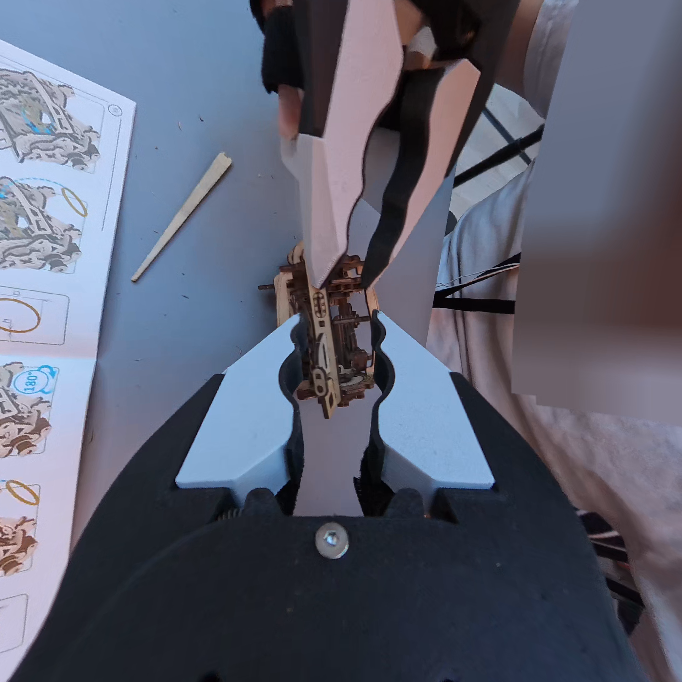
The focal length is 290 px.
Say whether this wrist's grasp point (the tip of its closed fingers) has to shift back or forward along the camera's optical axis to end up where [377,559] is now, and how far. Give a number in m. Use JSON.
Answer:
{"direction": "back", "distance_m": 0.105}

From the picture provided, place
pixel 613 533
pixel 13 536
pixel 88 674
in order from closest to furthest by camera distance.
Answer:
pixel 88 674 → pixel 13 536 → pixel 613 533

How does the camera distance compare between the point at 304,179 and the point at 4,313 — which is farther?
the point at 4,313

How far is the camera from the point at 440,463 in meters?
0.067

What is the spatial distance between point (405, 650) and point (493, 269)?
12.09 inches

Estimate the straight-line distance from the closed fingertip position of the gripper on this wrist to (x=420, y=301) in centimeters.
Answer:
16.9

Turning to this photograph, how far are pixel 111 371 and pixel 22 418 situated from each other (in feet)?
0.127

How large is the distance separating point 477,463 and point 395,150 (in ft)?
0.474

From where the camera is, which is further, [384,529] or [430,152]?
[430,152]

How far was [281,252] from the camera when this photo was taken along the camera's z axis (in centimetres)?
21.6

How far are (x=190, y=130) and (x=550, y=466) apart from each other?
1.248ft

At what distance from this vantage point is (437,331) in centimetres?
34.1

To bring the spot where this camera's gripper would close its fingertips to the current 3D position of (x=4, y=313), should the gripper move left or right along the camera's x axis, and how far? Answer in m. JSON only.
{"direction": "left", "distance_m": 0.156}

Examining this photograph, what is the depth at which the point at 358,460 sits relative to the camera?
0.249 metres

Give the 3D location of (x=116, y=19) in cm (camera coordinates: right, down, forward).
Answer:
(-13.0, -18.6, 16.6)

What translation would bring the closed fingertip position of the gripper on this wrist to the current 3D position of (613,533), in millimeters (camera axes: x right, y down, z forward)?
(227, 174, 85)

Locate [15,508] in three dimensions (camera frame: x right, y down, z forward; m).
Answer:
(-0.151, 0.078, 0.133)

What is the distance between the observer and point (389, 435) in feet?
0.240

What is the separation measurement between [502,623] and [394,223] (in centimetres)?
14.0

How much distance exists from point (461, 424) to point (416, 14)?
0.148 m

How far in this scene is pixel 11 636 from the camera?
5.30 inches

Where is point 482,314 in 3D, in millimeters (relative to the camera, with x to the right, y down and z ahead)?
(152, -28, 306)

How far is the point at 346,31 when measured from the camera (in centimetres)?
8.4

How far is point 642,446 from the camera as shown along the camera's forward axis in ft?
0.614

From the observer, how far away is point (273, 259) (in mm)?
213

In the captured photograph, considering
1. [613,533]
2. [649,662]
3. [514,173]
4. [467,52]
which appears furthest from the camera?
[514,173]

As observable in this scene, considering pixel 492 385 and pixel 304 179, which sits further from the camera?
pixel 492 385
